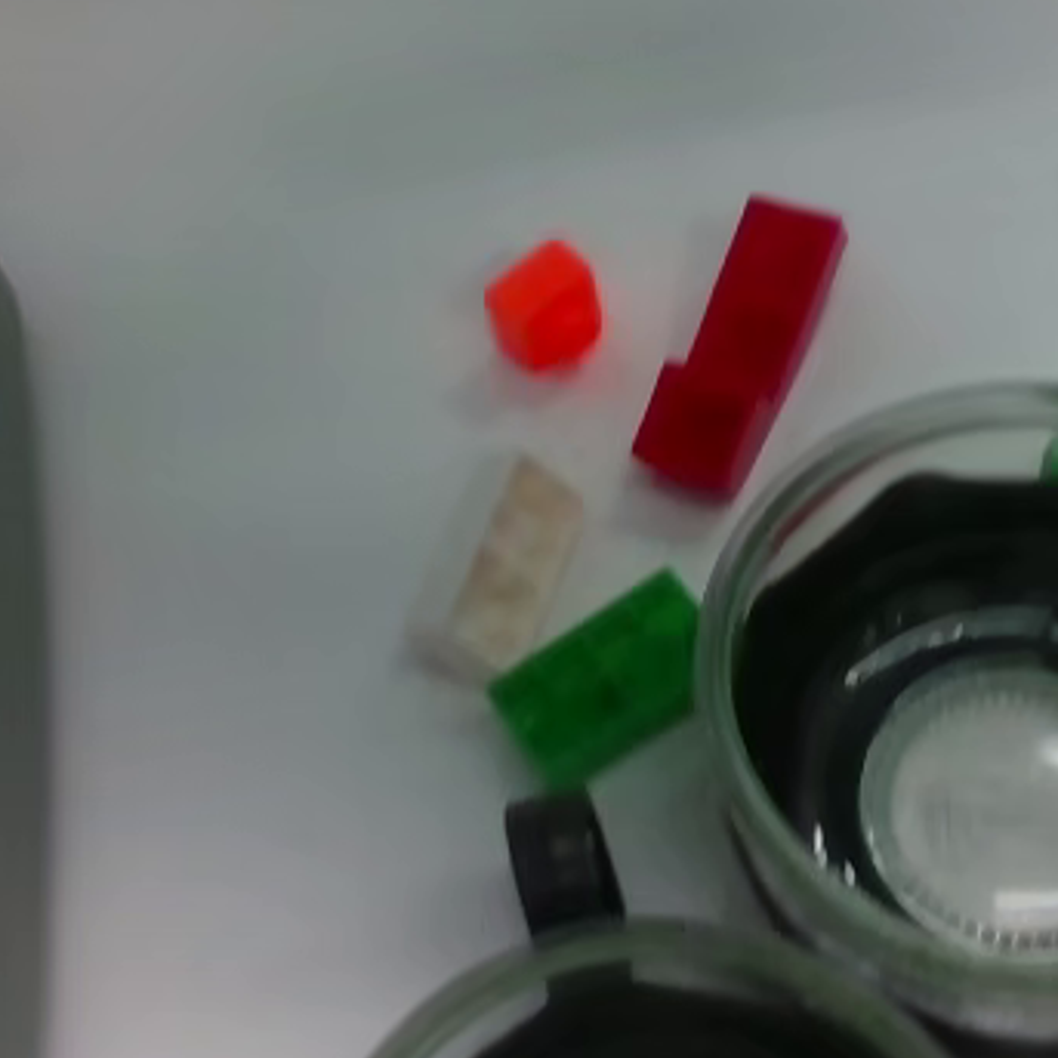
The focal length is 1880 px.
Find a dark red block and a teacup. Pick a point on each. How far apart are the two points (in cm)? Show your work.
Dark red block: at (741, 343), depth ≈ 28.8 cm
Teacup: at (1056, 729), depth ≈ 25.4 cm
Difference in the image plane ≈ 6.5 cm
Depth difference = 28.8 - 25.4 = 3.4 cm
Straight-line distance = √(difference in the image plane² + depth difference²) = √(6.5² + 3.4²) = 7.3 cm
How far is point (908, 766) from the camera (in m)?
0.26
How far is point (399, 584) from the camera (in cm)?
28.6
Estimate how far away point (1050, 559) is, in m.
0.26
